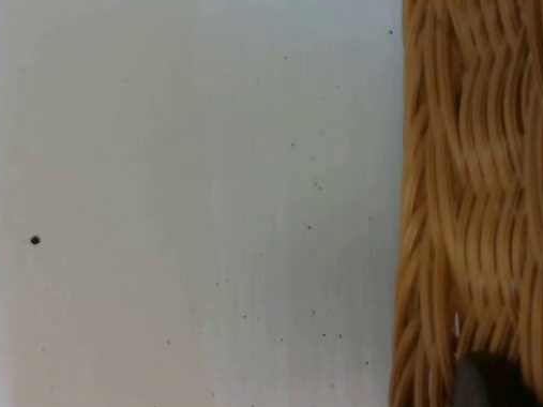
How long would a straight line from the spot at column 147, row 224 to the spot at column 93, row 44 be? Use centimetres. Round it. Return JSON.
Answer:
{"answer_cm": 5}
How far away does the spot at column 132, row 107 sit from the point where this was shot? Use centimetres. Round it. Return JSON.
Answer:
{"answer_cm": 18}
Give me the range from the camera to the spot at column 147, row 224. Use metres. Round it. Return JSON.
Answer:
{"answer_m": 0.18}
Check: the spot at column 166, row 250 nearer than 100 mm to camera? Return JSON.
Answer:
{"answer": false}
